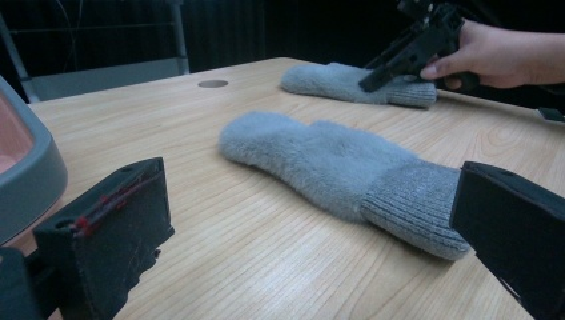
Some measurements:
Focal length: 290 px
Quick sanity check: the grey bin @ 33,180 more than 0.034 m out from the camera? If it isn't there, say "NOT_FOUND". yes
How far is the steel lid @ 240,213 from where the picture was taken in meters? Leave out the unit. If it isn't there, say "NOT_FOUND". NOT_FOUND
